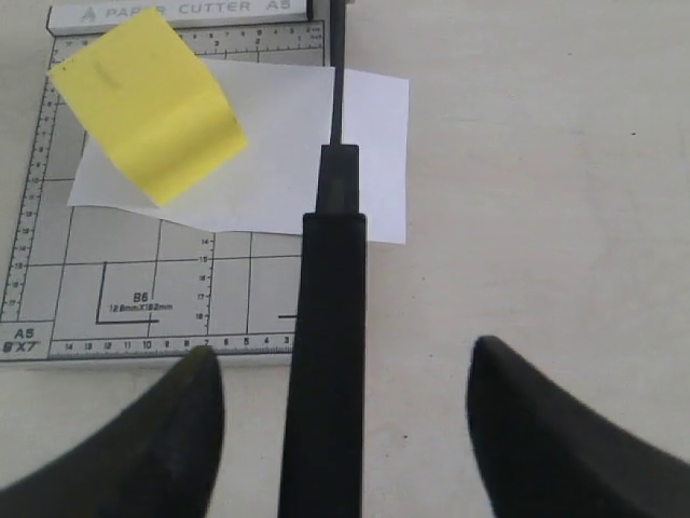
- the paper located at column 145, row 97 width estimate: 5.9cm
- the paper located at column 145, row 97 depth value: 24.3cm
